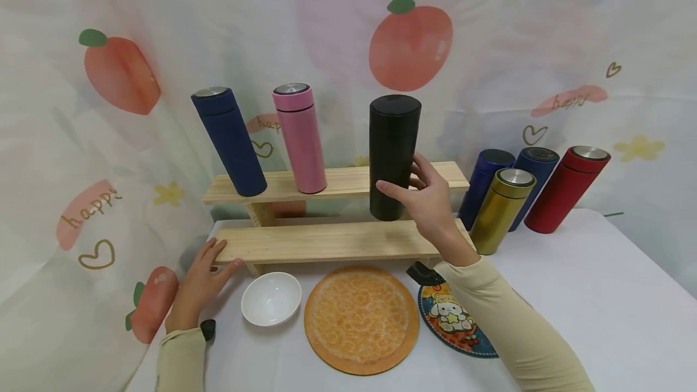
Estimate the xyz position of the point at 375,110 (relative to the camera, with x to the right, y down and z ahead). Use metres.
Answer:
(0.050, -0.120, 0.328)

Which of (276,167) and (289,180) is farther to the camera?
(276,167)

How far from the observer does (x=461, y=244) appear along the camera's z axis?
34.2cm

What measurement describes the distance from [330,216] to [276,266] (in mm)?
223

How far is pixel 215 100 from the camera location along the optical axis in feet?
1.411

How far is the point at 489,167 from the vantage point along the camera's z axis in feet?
1.717

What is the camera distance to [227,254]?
1.836 feet

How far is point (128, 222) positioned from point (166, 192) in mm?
125

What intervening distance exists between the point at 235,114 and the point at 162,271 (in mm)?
392

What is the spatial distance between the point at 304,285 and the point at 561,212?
1.901 ft

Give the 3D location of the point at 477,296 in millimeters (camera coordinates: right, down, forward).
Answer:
(179, 141, 333)

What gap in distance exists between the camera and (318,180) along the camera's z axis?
534 millimetres

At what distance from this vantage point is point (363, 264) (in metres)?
0.588

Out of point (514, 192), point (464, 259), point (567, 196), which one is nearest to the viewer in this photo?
point (464, 259)

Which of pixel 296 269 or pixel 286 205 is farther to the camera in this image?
pixel 286 205

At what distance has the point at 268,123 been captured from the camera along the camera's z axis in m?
0.557

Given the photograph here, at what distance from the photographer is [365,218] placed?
0.726m

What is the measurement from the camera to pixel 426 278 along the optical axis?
36.8 cm

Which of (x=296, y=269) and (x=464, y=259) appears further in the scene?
(x=296, y=269)

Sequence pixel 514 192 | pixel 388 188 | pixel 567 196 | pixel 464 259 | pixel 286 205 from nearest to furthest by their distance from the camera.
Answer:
pixel 464 259 < pixel 388 188 < pixel 514 192 < pixel 567 196 < pixel 286 205

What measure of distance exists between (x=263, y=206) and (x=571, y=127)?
726mm

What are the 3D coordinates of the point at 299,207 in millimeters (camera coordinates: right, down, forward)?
(-100, 33, 727)

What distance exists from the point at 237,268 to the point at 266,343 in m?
0.162
